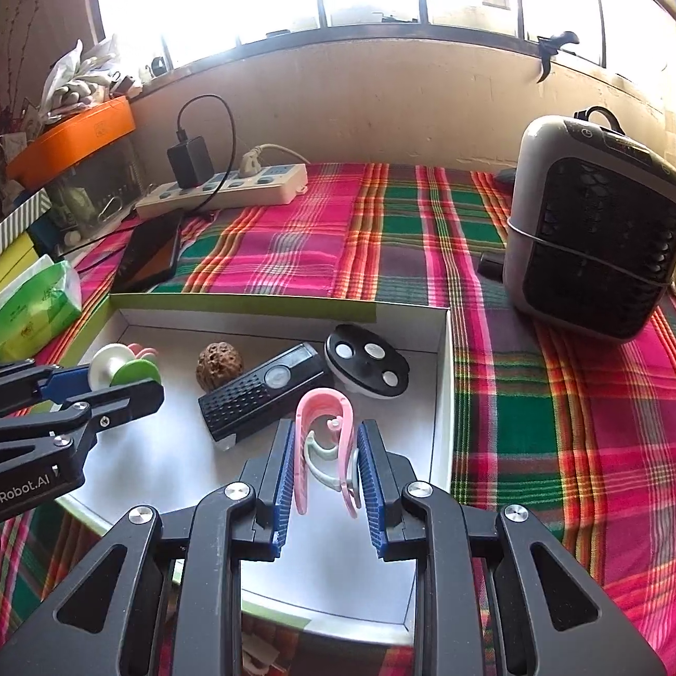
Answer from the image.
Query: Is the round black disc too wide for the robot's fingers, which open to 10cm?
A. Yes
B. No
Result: B. No
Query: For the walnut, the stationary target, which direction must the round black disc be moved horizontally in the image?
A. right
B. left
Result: B. left
